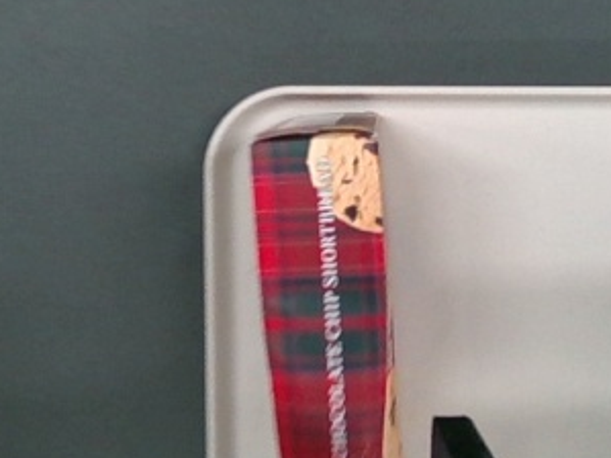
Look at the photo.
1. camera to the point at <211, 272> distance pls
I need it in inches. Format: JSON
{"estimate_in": 11.9}
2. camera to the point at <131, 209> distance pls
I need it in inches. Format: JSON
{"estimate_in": 12.0}
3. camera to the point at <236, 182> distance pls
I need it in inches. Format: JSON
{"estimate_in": 11.8}
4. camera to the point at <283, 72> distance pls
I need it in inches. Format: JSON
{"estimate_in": 11.7}
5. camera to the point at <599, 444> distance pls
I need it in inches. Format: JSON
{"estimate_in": 12.5}
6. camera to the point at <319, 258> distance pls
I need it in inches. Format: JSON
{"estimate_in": 8.6}
